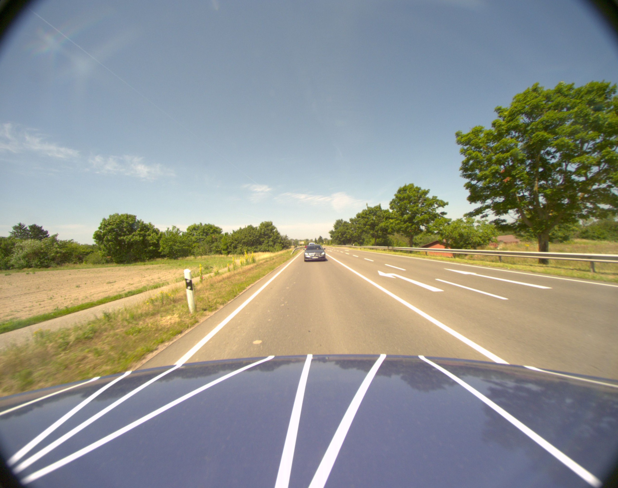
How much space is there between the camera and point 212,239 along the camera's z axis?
54432 millimetres

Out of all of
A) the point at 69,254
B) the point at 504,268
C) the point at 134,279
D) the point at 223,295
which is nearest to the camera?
the point at 223,295

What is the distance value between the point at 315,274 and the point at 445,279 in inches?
227

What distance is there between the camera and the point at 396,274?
34.4 feet

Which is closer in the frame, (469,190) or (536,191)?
(536,191)

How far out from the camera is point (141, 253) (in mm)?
49886

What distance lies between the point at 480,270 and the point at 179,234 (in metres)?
59.2

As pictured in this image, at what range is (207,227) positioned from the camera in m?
66.9

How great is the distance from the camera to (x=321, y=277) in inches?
407

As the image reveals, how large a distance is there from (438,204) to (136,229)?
6216 cm

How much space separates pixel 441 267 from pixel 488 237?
96.3 feet

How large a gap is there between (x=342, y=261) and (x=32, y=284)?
1299 inches

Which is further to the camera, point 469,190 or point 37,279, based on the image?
point 37,279

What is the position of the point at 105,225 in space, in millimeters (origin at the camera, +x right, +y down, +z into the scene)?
(-43997, -4502, 46592)

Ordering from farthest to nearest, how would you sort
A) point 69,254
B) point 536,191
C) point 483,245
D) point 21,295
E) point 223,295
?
point 69,254 → point 483,245 → point 21,295 → point 536,191 → point 223,295

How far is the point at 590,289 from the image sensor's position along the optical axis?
21.6ft

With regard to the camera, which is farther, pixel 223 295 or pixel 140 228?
pixel 140 228

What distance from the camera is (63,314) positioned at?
32.8 feet

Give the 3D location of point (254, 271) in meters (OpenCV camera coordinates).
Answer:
(-3.63, 1.64, 14.15)

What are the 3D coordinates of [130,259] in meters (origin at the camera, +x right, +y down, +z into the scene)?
(-41.22, 2.90, 49.74)

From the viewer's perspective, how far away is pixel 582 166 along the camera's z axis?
9862 mm

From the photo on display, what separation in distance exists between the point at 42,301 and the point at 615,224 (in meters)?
112

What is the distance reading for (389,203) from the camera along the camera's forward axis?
98.6 feet
